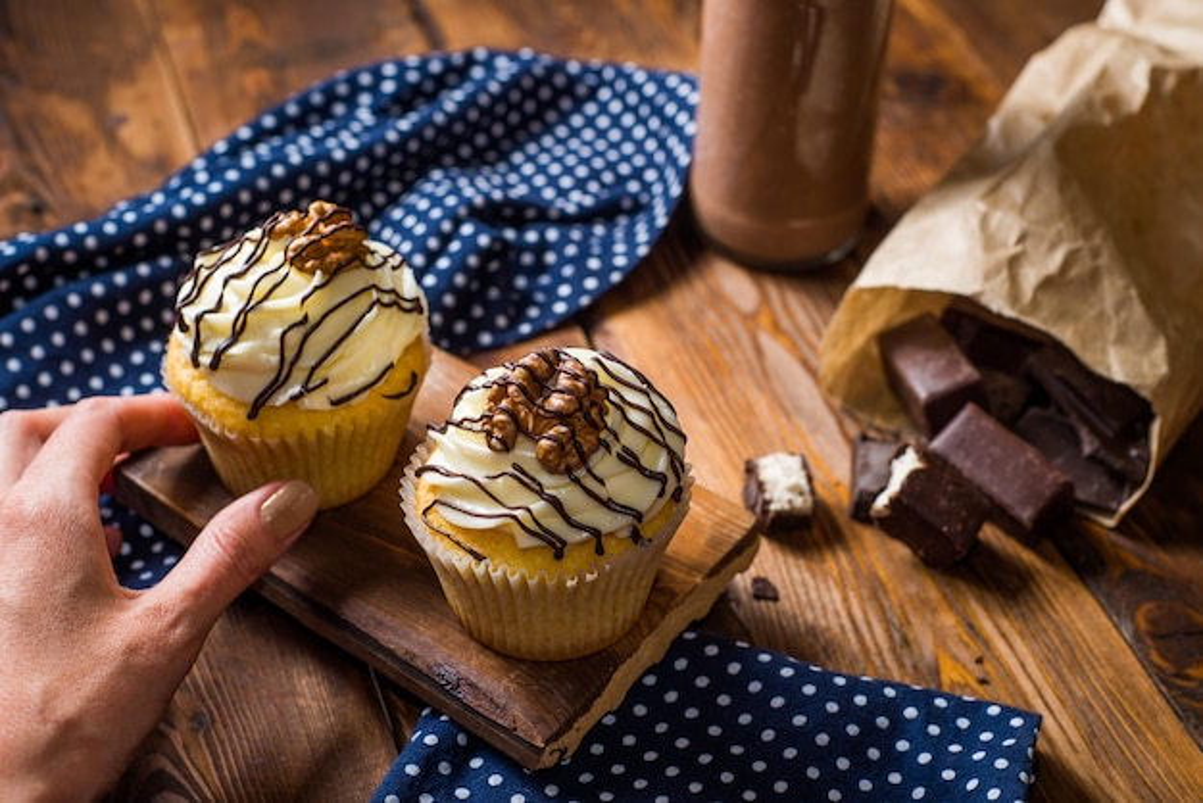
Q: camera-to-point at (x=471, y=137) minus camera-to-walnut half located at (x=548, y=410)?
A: ~227 mm
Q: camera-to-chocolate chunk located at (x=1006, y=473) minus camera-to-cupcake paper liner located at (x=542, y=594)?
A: ~83 mm
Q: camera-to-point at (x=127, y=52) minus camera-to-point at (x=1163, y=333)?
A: ~179 mm
